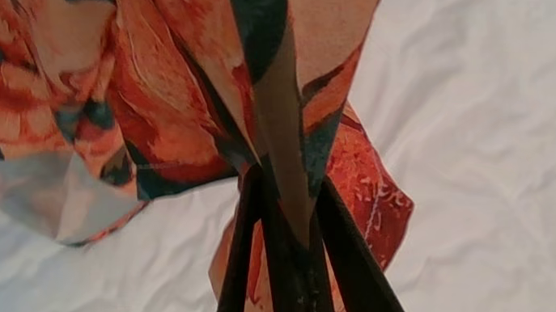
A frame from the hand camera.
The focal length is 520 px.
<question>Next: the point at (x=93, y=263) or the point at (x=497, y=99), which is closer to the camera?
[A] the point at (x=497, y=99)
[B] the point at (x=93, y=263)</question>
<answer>B</answer>
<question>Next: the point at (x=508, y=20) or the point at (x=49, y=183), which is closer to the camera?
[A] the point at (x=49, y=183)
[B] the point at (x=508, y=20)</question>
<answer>A</answer>
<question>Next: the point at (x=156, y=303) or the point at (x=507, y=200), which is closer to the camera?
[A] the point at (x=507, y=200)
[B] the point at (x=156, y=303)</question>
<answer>B</answer>
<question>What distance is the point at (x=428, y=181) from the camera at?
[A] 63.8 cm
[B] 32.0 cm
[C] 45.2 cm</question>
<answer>A</answer>
